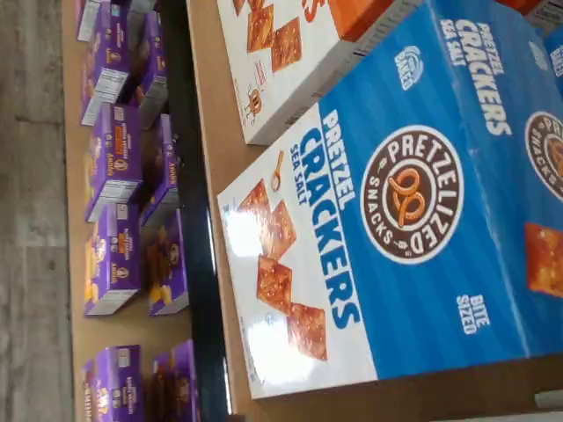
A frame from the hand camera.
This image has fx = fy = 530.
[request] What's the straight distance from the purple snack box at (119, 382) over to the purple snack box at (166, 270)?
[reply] 0.222 m.
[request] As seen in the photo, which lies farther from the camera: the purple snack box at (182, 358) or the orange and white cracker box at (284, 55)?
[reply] The purple snack box.
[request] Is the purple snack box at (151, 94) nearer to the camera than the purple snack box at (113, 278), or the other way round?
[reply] The purple snack box at (113, 278).
